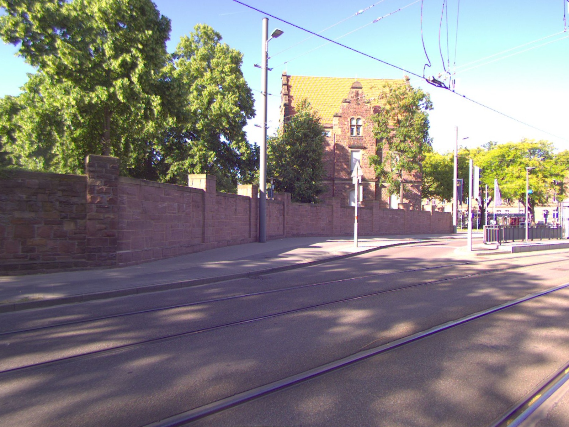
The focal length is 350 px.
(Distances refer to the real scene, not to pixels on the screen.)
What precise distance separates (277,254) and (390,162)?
97.6ft

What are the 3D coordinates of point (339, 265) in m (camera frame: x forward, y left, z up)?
(10.78, -1.65, -1.53)

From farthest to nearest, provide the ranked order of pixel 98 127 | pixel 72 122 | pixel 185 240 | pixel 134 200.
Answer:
1. pixel 98 127
2. pixel 72 122
3. pixel 185 240
4. pixel 134 200

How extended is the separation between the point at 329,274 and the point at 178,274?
3.85 m

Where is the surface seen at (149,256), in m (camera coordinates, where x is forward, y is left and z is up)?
(9.96, 3.93, -1.20)

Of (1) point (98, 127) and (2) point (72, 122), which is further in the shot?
(1) point (98, 127)

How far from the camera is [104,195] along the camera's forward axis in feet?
28.6

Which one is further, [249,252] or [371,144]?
[371,144]

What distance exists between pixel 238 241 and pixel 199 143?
18715 millimetres

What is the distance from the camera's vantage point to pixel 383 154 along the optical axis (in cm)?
4092

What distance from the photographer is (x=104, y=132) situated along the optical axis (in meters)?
17.1

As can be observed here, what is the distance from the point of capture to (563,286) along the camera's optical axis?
8.22 metres

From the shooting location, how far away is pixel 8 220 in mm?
7611

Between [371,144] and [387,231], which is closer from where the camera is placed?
[387,231]

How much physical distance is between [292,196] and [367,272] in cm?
1717

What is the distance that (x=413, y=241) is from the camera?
72.0ft

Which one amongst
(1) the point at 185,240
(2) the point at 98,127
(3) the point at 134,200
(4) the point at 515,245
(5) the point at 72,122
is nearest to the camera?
(3) the point at 134,200

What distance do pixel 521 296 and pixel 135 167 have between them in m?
34.3

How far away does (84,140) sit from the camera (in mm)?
18160

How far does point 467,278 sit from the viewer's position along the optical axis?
910 centimetres

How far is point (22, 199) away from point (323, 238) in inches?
581

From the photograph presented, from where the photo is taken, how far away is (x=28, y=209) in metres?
7.82

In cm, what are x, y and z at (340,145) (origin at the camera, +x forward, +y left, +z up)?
(4386, -684, 805)
